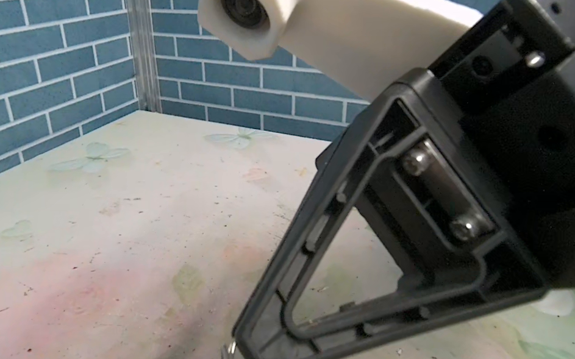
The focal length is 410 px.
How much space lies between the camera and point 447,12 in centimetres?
11.9

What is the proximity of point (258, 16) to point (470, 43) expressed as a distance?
0.196 feet

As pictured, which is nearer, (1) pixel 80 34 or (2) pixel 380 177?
(2) pixel 380 177

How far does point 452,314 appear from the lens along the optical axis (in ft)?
0.372

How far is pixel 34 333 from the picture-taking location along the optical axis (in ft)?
1.009

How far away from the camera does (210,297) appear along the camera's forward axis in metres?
0.356

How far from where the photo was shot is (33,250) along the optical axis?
15.62 inches

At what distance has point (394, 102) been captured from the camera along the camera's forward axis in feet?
0.370

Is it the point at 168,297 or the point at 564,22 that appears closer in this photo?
the point at 564,22

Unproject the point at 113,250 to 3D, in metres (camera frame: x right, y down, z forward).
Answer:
(-0.183, 0.069, 0.405)

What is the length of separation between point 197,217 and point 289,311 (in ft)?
1.222

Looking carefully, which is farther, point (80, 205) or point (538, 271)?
point (80, 205)

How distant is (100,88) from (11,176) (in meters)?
0.258

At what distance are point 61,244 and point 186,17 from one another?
49.8 cm

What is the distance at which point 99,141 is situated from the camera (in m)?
0.651

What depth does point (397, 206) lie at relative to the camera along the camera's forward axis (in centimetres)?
12.3

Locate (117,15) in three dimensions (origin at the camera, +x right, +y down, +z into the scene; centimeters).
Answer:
(-32.8, -29.0, 74.2)

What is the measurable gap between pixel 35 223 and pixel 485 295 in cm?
47.5

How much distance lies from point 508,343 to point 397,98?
0.961 ft

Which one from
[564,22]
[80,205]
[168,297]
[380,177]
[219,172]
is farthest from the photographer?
[219,172]

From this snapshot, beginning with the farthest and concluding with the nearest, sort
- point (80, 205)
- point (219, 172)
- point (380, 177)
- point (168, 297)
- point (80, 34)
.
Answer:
point (80, 34) → point (219, 172) → point (80, 205) → point (168, 297) → point (380, 177)

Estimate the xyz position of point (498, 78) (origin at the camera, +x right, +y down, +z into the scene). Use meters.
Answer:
(0.049, -0.022, 0.106)

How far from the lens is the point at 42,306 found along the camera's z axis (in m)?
0.332
